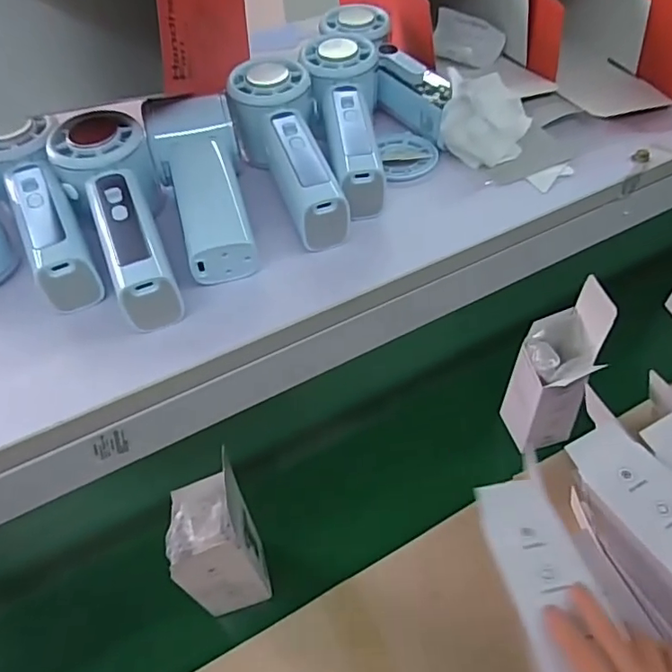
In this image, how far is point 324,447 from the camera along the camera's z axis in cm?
77.8

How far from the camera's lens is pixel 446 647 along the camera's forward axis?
62.8 cm

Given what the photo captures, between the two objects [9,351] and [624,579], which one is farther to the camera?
[624,579]

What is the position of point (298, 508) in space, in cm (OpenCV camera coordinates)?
(-5.2, 23.9, 74.9)

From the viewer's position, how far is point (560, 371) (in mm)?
623

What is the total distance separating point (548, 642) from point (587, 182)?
34.8 cm

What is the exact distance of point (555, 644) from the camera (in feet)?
1.347

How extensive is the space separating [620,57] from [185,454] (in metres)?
0.725

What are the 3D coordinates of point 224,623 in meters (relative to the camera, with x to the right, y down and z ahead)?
(-0.144, 0.369, 0.693)

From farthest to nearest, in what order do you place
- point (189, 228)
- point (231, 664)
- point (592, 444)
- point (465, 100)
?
point (231, 664) → point (592, 444) → point (465, 100) → point (189, 228)

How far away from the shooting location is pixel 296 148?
34.1 cm

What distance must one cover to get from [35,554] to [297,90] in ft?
2.465

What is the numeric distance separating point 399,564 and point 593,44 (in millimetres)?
603

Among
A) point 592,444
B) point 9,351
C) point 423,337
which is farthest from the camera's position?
point 423,337

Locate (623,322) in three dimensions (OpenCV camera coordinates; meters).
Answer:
(0.499, -0.023, 0.934)

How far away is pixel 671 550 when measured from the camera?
17.76 inches

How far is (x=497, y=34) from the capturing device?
18.04 inches

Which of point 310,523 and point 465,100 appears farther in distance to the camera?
point 310,523

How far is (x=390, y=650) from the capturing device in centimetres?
63.8

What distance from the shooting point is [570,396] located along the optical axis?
0.662m

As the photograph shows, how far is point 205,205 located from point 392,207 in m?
0.128

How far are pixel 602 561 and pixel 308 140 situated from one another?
536 mm

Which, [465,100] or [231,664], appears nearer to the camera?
[465,100]
